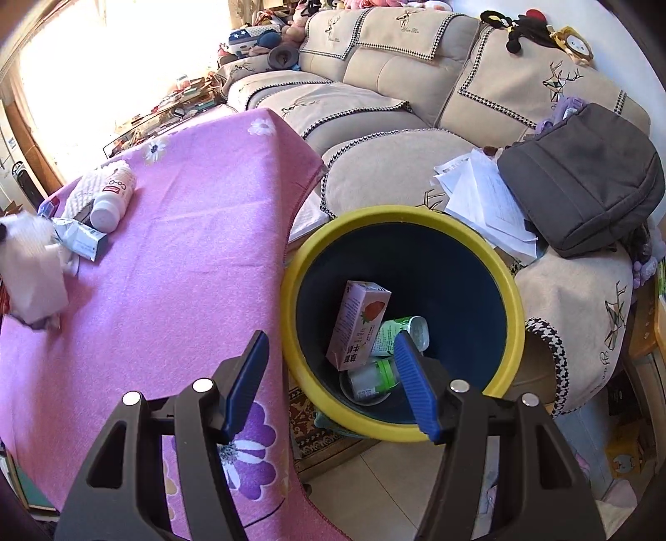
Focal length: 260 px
Give an estimate of the distance between the point at 394,264 and the point at 474,117. In millimetres, please. Format: JSON
Answer:
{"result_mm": 824}
Of the point at 394,264 and the point at 474,117, which is a longer way from the camera? Format: JSON
Answer:
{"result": "point at 474,117"}
Work out whether the point at 310,114 or the point at 306,462 is the more distant one. Format: JSON
Answer:
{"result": "point at 310,114"}
The point at 204,296 vs the point at 409,386, which is nearer the lens? Format: JSON
Answer:
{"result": "point at 409,386"}
depth of the point at 218,120
In millimetres, please. Format: JSON
Answer:
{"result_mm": 293}
